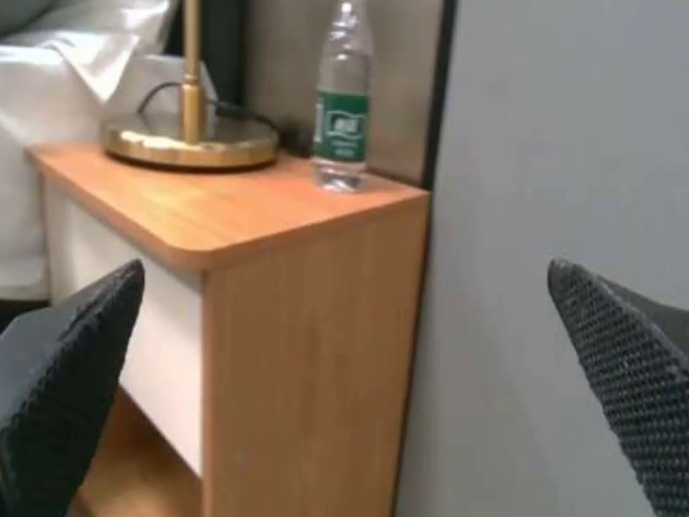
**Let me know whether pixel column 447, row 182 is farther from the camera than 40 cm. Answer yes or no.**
yes

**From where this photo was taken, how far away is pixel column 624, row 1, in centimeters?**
43.8

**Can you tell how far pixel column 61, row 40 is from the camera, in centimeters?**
55.8

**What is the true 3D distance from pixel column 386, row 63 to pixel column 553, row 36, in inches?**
8.0

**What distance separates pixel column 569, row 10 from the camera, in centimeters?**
46.6

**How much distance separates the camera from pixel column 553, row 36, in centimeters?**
47.7

